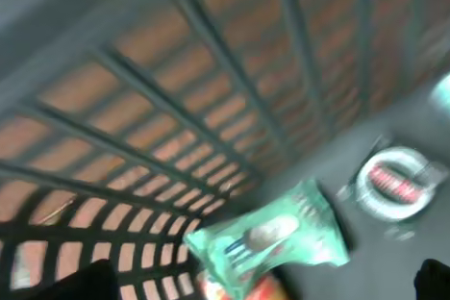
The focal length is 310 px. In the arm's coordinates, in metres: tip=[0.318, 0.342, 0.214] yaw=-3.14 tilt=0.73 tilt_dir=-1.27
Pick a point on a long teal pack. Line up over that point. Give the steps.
Long teal pack: pixel (285, 234)
Going straight down, the gripper lands at: (313, 257)
Offset right in the picture ≈ -0.021 m
Offset up in the picture ≈ 0.018 m
Picture right, in the arm's axes = (cos(yaw), sin(yaw)) = (cos(-3.14), sin(-3.14)) = (-1.000, -0.002)
Picture up, in the arm's axes = (-sin(yaw), cos(yaw)) = (0.002, -1.000)
Move = offset right × picture right + offset up × picture up = -0.021 × (-1.000, -0.002) + 0.018 × (0.002, -1.000) = (0.021, -0.018) m
New position = tip + move = (0.318, 0.342) + (0.021, -0.018) = (0.339, 0.324) m
Length of the move = √(0.021² + (-0.018)²) = 0.028 m
Already lined up (within 0.02 m)? 0.028 ≥ 0.02, so no
